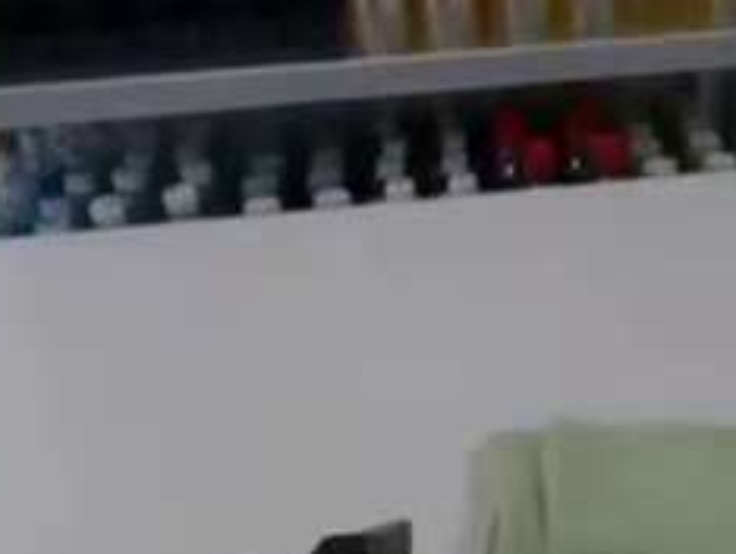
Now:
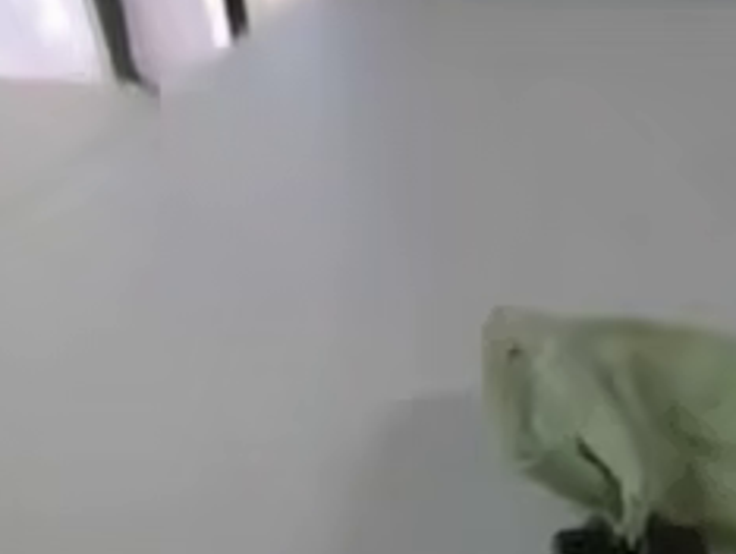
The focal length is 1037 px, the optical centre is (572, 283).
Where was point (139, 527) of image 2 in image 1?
out of view
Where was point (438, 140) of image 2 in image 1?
[180, 463]
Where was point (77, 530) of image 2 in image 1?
out of view
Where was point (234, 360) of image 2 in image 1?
out of view
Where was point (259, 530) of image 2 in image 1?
out of view
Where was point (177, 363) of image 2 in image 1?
out of view
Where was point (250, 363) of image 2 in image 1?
out of view
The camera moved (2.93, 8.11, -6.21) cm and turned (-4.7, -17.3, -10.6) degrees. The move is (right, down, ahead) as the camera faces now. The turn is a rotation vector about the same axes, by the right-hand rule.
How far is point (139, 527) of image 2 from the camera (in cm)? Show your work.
Same point in image 1: out of view, so can't triangulate
Depth by eye ≈ 27.3 cm
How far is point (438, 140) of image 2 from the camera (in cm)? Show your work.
Same point in image 1: (180, 463)
Lens distortion: small
Without the rotation = (180, 463) rotated by (4.7, 17.3, 10.6) degrees = (494, 326)
Disparity in y = 326 − 140 = 186 px
Pixels from centre = 326 − 283 = 43 px
Depth = (focal length × move down − pixels from centre × move ahead) ÷ disparity = (1037 × 8.11 − 43 × (-6.21)) ÷ 186 = (8410.07 − (-267.03)) ÷ 186 = 8677.1 ÷ 186 = 46.7 cm
